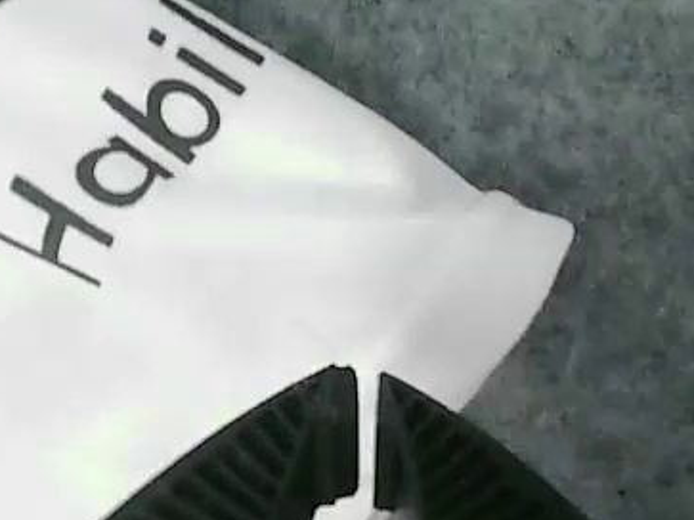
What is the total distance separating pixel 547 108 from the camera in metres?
0.168

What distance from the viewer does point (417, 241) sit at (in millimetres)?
160

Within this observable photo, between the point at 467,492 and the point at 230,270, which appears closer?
the point at 467,492

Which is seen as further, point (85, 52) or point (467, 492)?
point (85, 52)

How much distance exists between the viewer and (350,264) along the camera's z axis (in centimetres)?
15.7

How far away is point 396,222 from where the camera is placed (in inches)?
6.28

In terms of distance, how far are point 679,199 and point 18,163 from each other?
0.422 feet

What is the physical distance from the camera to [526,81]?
0.548 ft

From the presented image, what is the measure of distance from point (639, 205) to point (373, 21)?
0.065m

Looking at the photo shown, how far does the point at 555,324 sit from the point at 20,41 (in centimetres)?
11.6

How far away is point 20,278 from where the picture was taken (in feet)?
0.535

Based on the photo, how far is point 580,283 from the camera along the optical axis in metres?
0.177

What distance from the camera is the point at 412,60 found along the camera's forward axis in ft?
0.540

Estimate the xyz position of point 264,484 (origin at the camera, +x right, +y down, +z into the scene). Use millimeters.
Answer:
(-10, 27, 105)

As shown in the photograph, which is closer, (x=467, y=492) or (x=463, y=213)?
(x=467, y=492)

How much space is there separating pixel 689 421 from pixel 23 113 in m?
0.148

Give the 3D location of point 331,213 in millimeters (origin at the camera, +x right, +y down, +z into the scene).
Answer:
(-3, -9, 159)

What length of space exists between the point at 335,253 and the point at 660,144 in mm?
71

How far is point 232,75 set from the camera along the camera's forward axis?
159 mm

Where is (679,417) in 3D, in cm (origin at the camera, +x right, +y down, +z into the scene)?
(7.2, 3.4, 18.5)

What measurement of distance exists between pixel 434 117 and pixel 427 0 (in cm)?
2.2
